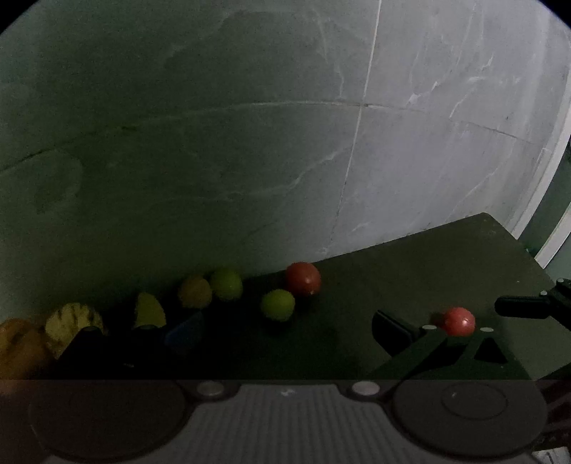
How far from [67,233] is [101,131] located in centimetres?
7.5

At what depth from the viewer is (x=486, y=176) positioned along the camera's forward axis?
315 mm

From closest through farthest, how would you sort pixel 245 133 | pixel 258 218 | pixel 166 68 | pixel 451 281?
pixel 166 68 < pixel 245 133 < pixel 258 218 < pixel 451 281

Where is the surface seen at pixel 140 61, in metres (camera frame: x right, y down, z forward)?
(-0.076, -0.093, 0.094)

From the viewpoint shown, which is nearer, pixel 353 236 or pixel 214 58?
pixel 214 58

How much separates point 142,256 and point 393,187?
9.05 inches

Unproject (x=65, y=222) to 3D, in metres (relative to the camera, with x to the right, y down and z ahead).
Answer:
(-0.147, -0.014, 0.127)

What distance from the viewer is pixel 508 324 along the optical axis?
0.201 m

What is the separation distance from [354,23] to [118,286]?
0.844 ft

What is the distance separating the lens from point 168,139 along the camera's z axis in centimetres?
13.2

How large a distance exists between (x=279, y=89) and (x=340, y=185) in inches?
3.83

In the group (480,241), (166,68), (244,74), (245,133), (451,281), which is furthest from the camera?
(480,241)

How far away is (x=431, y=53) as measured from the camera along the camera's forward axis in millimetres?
151

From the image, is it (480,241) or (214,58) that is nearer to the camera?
(214,58)

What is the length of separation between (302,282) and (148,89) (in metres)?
0.173

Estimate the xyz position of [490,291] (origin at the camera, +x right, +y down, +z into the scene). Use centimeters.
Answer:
(23.3, 5.4, 23.5)

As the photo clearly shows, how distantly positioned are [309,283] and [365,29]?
19.5 cm

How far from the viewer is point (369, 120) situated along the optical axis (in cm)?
17.8

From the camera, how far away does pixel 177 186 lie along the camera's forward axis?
154 millimetres

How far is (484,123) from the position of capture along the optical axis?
23.5 cm

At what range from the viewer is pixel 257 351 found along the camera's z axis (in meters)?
0.180

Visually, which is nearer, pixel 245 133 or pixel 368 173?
pixel 245 133

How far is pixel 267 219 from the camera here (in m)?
0.202
